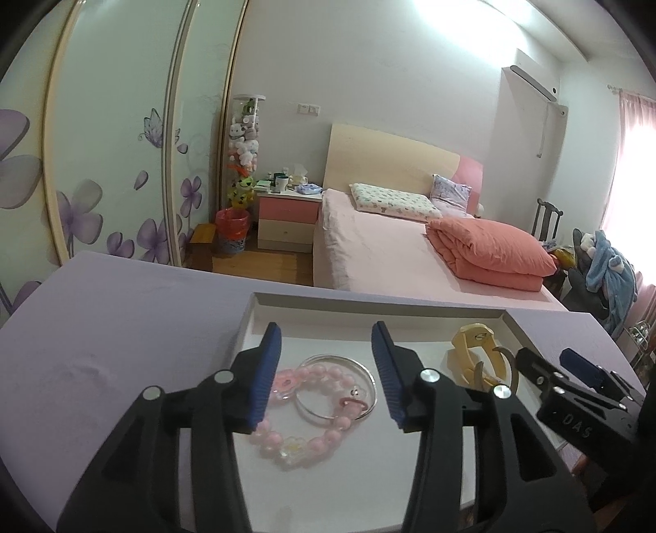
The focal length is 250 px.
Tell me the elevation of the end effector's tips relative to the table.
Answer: 8.9 centimetres
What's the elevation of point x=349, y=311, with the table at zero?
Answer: 2.2 centimetres
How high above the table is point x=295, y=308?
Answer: 2.1 centimetres
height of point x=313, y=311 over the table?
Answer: 2.0 centimetres
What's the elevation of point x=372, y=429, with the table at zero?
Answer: 0.0 centimetres
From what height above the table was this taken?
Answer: 18.3 centimetres
